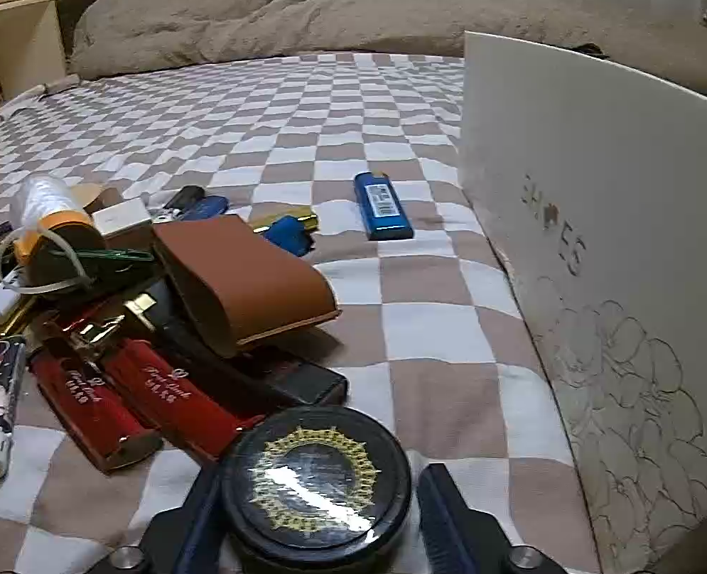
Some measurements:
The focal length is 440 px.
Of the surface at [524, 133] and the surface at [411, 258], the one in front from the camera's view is the surface at [524, 133].
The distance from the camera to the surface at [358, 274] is 0.205m.
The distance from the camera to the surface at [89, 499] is 0.103m.
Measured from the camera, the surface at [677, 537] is 0.066m away.
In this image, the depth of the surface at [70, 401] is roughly 0.125m.
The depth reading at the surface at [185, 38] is 0.891m.
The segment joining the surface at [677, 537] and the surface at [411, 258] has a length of 0.169m.
